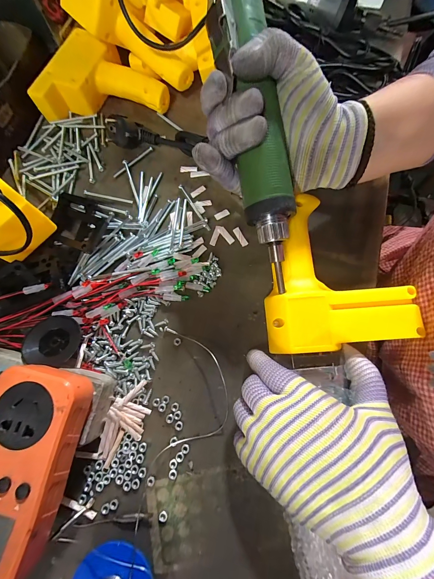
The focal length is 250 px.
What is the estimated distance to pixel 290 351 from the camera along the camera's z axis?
195 millimetres

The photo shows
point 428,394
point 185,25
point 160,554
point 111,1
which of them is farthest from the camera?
point 185,25

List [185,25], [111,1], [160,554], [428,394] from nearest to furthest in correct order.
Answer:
[428,394] < [160,554] < [111,1] < [185,25]

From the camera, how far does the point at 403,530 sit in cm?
14.2

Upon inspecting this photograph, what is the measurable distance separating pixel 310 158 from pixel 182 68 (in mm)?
234

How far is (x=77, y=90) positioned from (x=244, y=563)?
1.706 ft

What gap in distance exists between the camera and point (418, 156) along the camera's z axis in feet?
0.740

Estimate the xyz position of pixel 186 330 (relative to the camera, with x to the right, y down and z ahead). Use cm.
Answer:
(-3.0, 4.2, 25.0)

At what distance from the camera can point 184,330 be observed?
0.820ft

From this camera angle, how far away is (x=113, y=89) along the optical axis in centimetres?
32.7

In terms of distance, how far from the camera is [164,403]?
0.229m

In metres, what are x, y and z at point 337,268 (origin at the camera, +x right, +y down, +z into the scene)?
(0.128, -0.022, 0.264)

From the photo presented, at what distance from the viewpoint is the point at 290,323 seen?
0.198 metres

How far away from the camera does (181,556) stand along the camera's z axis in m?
0.199

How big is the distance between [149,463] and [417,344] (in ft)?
0.806

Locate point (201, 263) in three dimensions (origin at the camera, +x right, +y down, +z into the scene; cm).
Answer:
(-1.7, -2.8, 26.8)

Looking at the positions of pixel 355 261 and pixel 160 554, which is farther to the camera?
pixel 355 261

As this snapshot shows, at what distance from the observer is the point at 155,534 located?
7.99 inches

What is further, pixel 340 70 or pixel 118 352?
pixel 340 70

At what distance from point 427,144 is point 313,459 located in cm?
27.3

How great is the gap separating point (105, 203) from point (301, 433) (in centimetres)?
30.5

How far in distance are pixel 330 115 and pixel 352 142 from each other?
28mm

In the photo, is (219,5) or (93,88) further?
(93,88)
